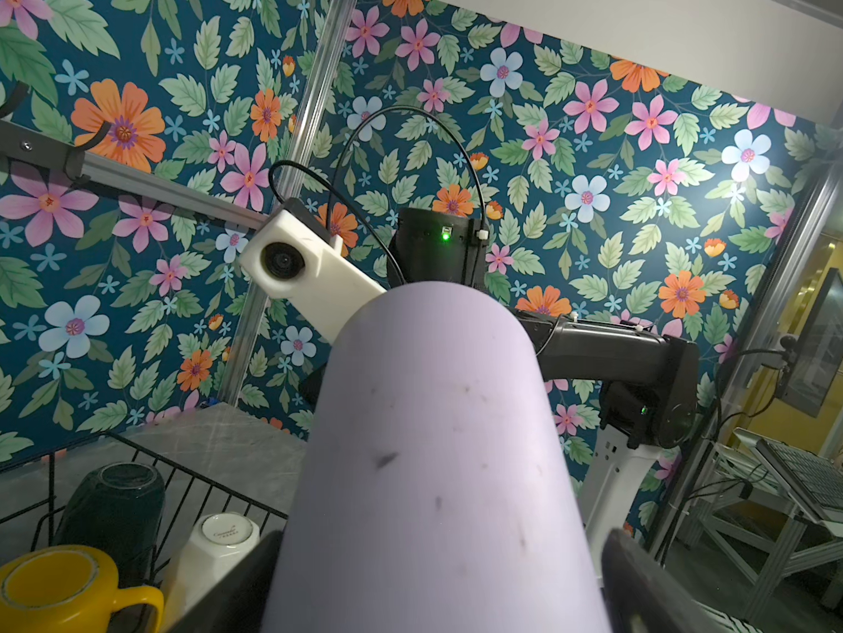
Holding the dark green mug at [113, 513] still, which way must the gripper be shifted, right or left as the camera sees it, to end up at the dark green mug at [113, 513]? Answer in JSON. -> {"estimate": "left"}
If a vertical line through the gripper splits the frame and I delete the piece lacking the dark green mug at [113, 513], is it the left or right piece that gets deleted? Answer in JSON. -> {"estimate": "right"}
